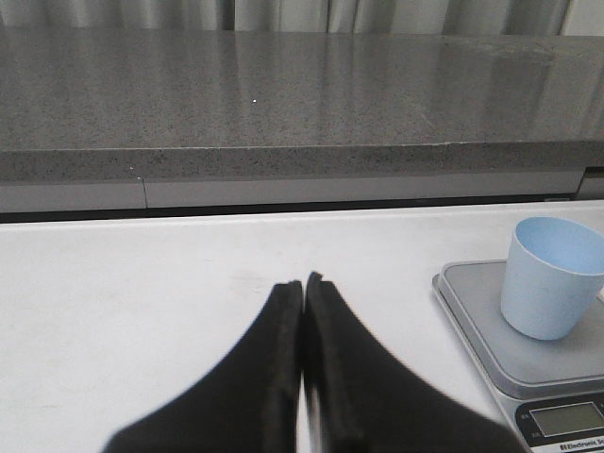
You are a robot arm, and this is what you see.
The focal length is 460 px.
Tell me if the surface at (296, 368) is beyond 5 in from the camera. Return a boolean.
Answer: false
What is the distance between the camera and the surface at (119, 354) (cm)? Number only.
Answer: 40.3
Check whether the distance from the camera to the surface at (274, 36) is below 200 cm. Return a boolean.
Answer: true
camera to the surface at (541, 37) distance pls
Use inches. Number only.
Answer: 44.2
